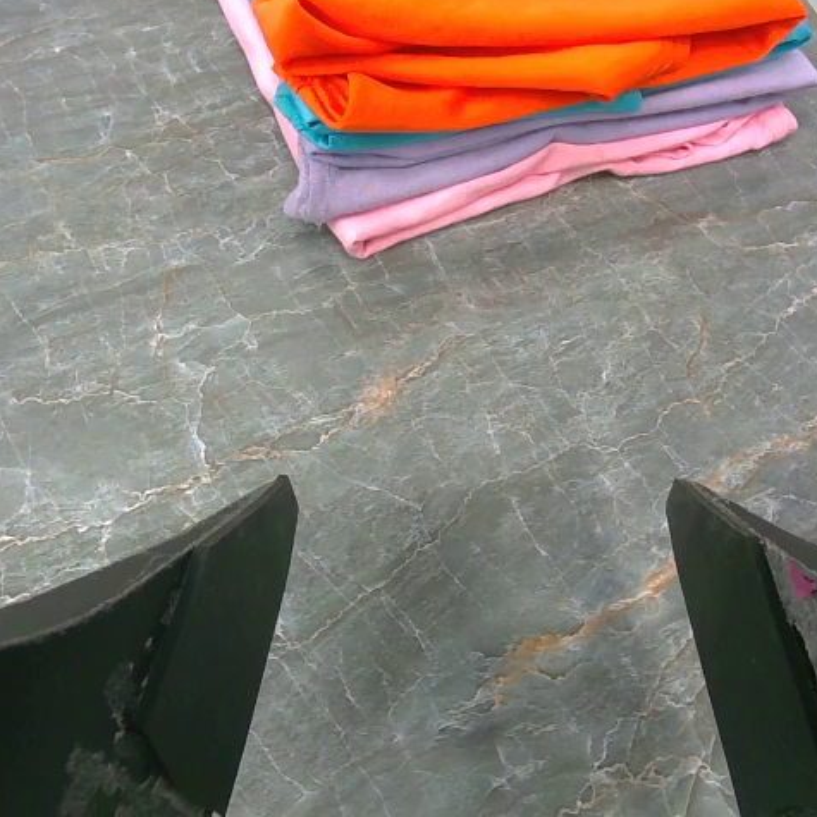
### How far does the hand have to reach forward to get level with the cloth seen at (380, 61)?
I'd say 15 centimeters.

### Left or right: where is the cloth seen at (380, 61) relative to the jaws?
Left, no doubt.

